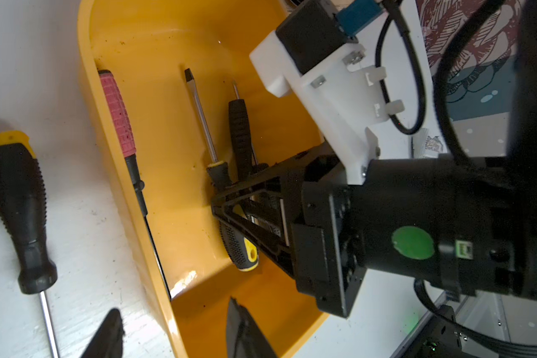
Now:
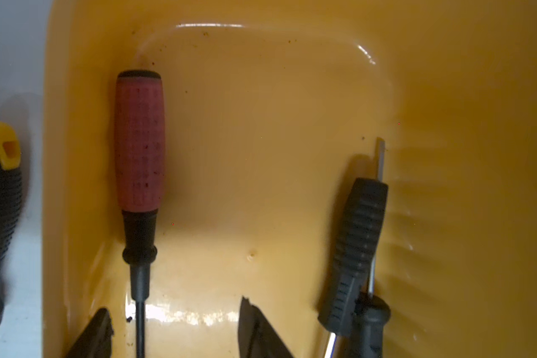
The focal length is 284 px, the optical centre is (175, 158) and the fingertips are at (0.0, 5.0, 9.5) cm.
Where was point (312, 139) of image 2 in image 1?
[200, 90]
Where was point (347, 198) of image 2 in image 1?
[228, 116]
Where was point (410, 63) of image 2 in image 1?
[230, 36]
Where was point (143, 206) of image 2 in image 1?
[128, 152]
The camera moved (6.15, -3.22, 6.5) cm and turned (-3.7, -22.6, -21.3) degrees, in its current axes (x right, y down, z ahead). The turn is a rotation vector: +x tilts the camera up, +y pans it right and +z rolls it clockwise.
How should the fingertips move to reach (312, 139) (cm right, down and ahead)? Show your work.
In image 1: (200, 90)
Lens distortion: small
Corrected for the turn = (200, 90) rotated by (3.7, 22.6, 21.3) degrees = (355, 98)
Disparity in x = 355 - 312 = 43 px
Pixels from centre = 355 - 175 = 180 px
Depth = (focal length * move right - pixels from centre * move ahead) / disparity = (284 * 6.15 - 180 * 6.5) / 43 = (1746.6 - 1170) / 43 = 576.6 / 43 = 13.4 cm
Right of the camera = (x - centre x) * depth / focal length = (312 - 175) * 13.4 / 284 = 6.5 cm
Down from the camera = (y - centre y) * depth / focal length = (139 - 158) * 13.4 / 284 = -0.9 cm
Offset = (right, down, depth) - fingertips = (6.5, -0.9, 13.4) - (0.0, 5.0, 9.5) = (6.5, -5.9, 3.9) cm
Would the fingertips close on that exact spot? no
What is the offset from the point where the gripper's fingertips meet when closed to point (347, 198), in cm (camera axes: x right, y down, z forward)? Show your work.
In image 1: (228, 116)
Lens distortion: small, but non-square pixels can throw off triangulation
Depth by eye: about 14.7 cm
Right of the camera: about 8.9 cm
Down from the camera: about 1.9 cm
Offset = (right, down, depth) - fingertips = (8.9, 1.9, 14.7) - (0.0, 5.0, 9.5) = (8.9, -3.1, 5.2) cm
Would the fingertips close on that exact spot? no
